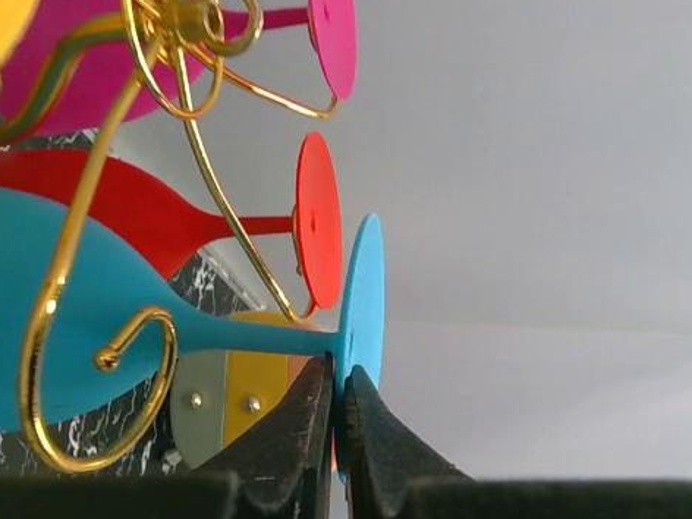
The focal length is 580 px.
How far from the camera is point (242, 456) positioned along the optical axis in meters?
0.079

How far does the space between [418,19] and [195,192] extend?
384 millimetres

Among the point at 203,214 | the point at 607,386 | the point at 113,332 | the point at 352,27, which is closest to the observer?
the point at 113,332

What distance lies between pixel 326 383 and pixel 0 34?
8.1 centimetres

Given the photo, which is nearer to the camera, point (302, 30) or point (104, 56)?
point (104, 56)

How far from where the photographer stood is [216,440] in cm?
70.2

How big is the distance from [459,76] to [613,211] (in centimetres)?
29.8

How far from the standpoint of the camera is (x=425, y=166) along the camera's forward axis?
676 millimetres

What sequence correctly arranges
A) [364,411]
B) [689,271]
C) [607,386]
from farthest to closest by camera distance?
1. [607,386]
2. [689,271]
3. [364,411]

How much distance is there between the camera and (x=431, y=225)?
2.578 ft

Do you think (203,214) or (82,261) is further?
(203,214)

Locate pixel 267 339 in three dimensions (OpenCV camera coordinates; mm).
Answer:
(-22, 22, 157)

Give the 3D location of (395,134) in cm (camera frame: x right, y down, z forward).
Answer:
(5.3, -13.6, 63.3)

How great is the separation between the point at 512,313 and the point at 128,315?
36.13 inches

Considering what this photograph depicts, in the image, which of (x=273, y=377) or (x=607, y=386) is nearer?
(x=273, y=377)

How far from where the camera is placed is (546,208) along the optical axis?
0.725m

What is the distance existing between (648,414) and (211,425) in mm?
687

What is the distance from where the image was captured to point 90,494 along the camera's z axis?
0.103ft

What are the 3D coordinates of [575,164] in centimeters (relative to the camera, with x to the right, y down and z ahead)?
(25.6, -10.5, 64.5)

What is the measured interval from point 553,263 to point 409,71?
16.43 inches

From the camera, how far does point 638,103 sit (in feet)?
1.826

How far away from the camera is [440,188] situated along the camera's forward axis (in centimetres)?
71.2

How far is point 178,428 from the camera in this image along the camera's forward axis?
717mm
